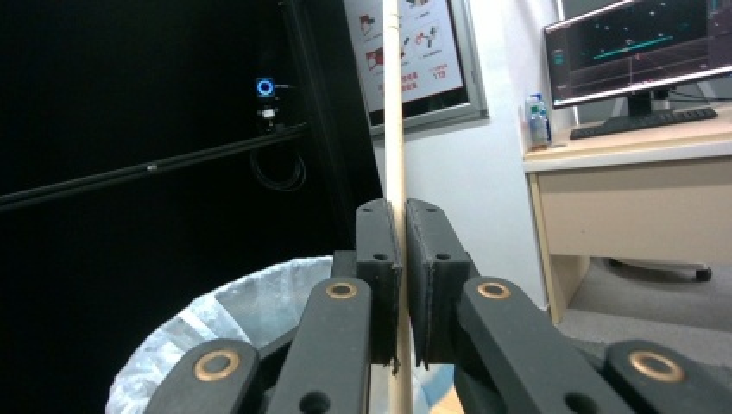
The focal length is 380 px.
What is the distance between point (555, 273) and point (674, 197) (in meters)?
0.53

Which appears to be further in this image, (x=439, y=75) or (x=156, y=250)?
(x=439, y=75)

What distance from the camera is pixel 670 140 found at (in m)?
1.14

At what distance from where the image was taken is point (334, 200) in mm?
1640

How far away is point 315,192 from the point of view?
1.68 meters

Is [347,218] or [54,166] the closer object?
[54,166]

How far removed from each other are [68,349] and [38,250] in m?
0.29

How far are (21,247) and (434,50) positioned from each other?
147.4cm

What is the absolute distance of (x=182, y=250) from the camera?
1284 mm

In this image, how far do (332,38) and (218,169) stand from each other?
27.51 inches

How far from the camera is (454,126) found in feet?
5.10

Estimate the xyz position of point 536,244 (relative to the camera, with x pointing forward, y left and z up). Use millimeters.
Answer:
(1506, -692, -146)

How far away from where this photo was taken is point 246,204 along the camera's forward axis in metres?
1.46

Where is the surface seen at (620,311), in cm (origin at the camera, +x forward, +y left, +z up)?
(152.8, -105.4, -42.5)

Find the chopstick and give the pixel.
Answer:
[394,104]

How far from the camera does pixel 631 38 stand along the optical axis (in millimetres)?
1412

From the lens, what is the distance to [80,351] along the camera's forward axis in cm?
107.1

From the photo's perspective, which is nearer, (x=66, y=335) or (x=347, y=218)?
(x=66, y=335)
